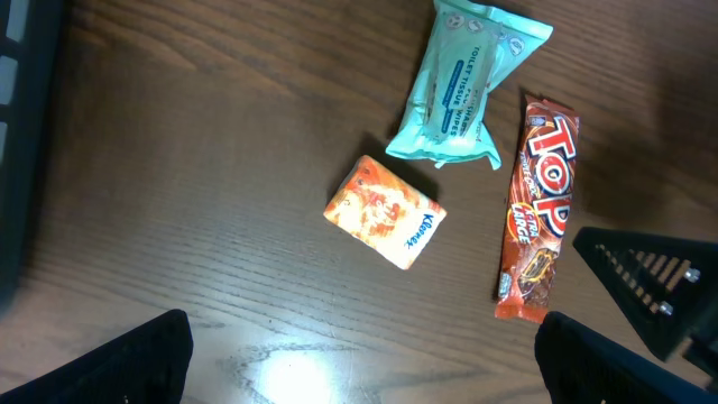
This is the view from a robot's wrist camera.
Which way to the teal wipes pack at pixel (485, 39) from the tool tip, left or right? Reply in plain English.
For alignment with the teal wipes pack at pixel (485, 39), the direction of travel is right.
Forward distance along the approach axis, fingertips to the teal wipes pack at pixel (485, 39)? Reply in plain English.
Only counting the approach direction, the teal wipes pack at pixel (485, 39) is forward of the fingertip plane by 196mm.
